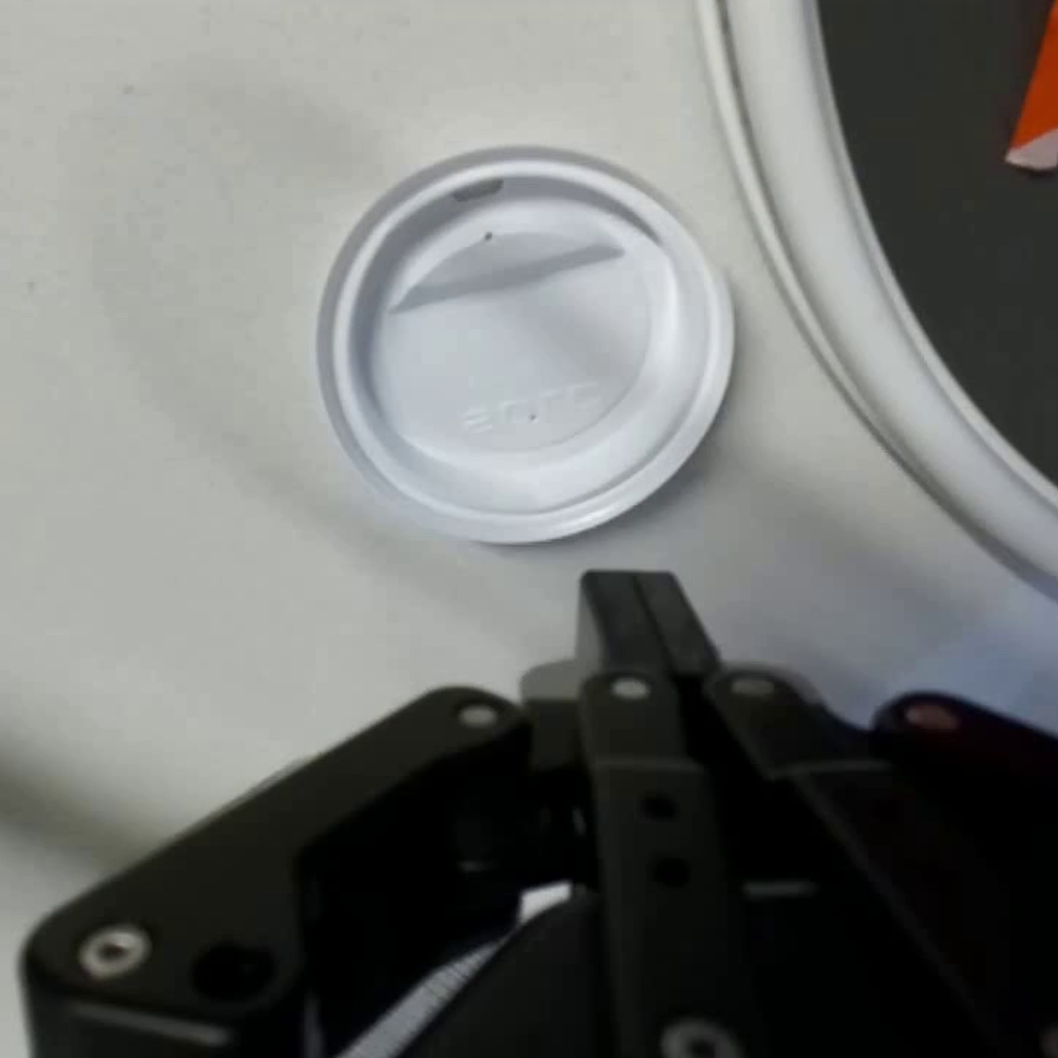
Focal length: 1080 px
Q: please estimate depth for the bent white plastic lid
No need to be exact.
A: About 24cm.
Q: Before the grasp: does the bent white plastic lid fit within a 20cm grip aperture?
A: Yes.
